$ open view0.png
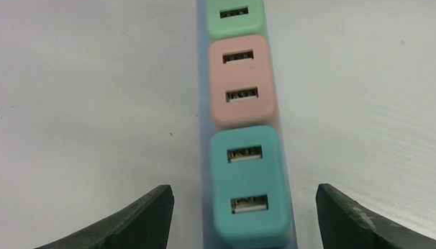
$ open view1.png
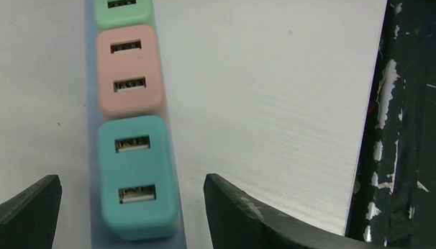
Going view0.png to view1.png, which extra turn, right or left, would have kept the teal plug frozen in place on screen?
left
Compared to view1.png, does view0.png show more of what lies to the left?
yes
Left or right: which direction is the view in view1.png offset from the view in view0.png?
right
